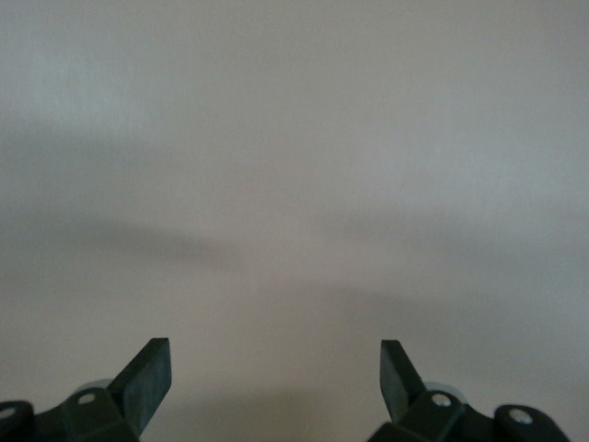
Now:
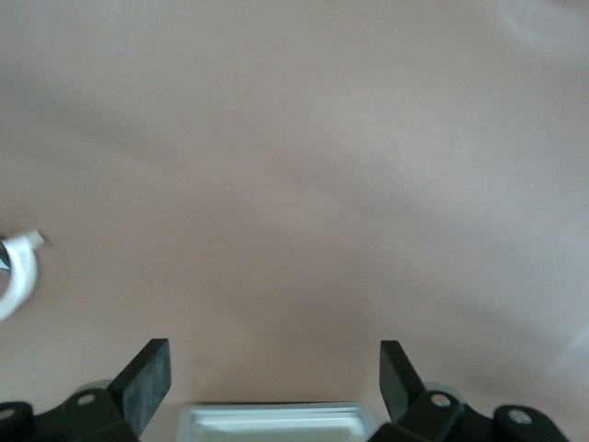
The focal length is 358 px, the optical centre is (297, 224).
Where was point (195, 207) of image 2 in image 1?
[104, 272]
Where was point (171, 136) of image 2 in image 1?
[53, 188]
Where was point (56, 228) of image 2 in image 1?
out of view
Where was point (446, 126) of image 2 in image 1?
[409, 92]
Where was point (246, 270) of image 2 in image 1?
[192, 343]
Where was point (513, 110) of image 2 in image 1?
[497, 50]
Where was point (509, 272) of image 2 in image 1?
[572, 274]
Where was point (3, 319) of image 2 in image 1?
out of view
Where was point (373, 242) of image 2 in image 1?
[355, 271]
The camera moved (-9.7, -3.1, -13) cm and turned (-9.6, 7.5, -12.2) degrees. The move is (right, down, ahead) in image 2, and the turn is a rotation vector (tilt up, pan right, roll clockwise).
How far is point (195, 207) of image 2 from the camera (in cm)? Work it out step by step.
Match in image 1: (104, 272)
Lens distortion: small
Without the rotation = (104, 272) rotated by (9.6, -7.5, 12.2) degrees = (39, 163)
Shift in x = 39 − 195 = -156 px
Pixels from centre = 39 − 297 = -258 px
Depth = (focal length × move right − pixels from centre × move ahead) / shift = (358 × (-9.7) − (-258) × (-13)) / (-156) = (-3472.6 − 3354) / (-156) = -6826.6 / (-156) = 43.8 cm
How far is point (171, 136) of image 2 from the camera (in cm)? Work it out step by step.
Match in image 1: (53, 188)
Lens distortion: small
Without the rotation = (53, 188) rotated by (9.6, -7.5, 12.2) degrees = (-14, 53)
Shift in x = -14 − 171 = -185 px
Pixels from centre = -14 − 297 = -311 px
Depth = (focal length × move right − pixels from centre × move ahead) / shift = (358 × (-9.7) − (-311) × (-13)) / (-185) = (-3472.6 − 4043) / (-185) = -7515.6 / (-185) = 40.6 cm
